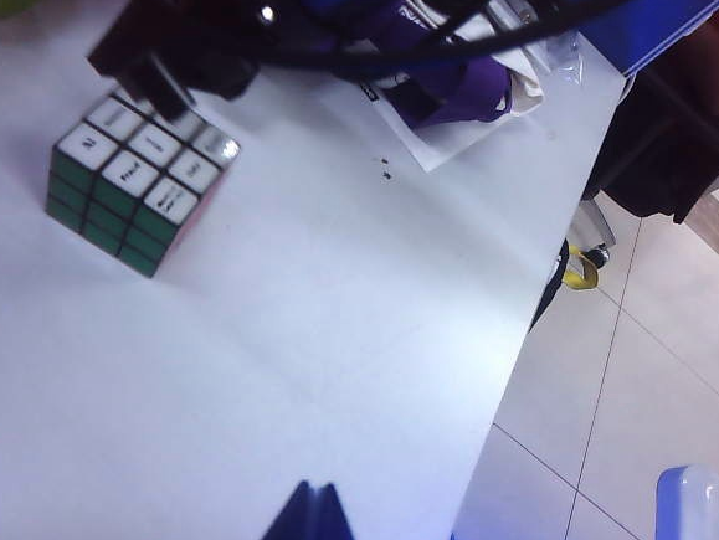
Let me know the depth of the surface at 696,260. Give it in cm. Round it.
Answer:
193 cm
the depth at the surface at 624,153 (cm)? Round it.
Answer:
105 cm
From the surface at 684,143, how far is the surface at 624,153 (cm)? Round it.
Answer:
12 cm
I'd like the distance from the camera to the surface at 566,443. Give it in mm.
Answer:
1302 mm
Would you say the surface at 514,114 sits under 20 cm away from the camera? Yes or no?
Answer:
no
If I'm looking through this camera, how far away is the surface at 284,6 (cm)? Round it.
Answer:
20 cm
